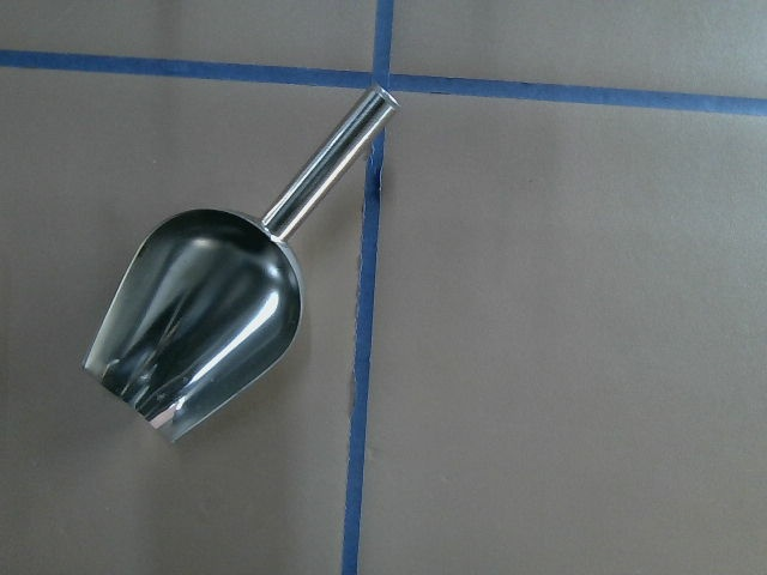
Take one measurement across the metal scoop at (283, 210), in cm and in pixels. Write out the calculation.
True size ≈ 22.8 cm
Endpoints: (129, 403), (381, 89)
Apparent size = sqrt((381 - 129)^2 + (403 - 89)^2) = 403 px
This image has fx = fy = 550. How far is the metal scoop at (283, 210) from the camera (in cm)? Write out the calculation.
Depth = focal length * true size / apparent size = 550 * 22.8 / 403 = 31.1 cm
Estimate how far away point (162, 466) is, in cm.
34.8
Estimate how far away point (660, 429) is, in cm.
35.0
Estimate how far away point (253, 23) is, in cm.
33.2
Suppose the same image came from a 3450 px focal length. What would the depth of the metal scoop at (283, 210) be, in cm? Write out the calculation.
Depth = focal length * true size / apparent size = 3450 * 22.8 / 403 = 195.2 cm
